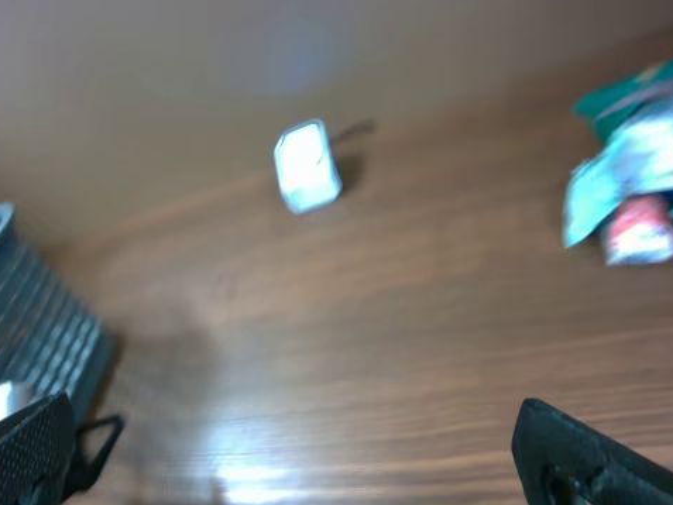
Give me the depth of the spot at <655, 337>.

Approximately 0.466 metres.

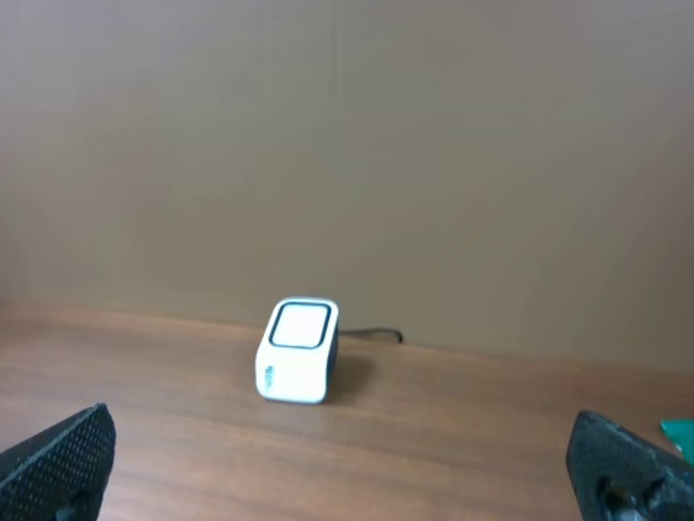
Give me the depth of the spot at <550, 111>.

Approximately 0.562 metres.

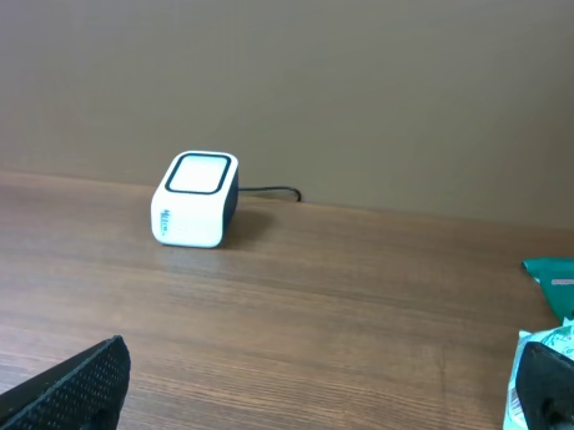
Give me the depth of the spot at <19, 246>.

Approximately 0.523 metres.

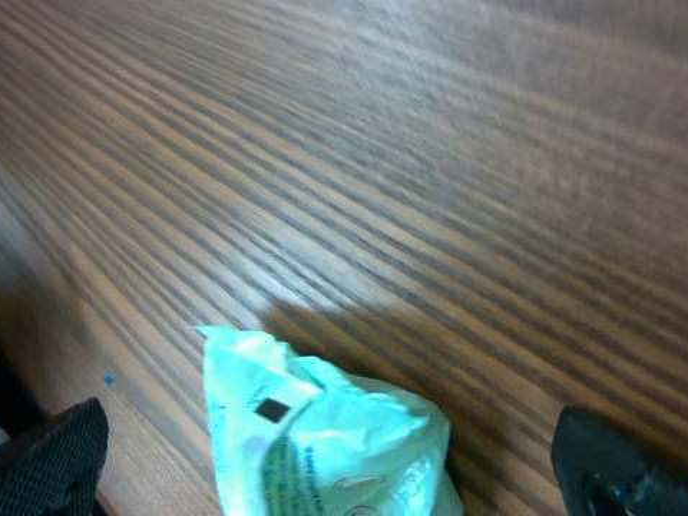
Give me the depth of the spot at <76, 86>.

Approximately 0.200 metres.

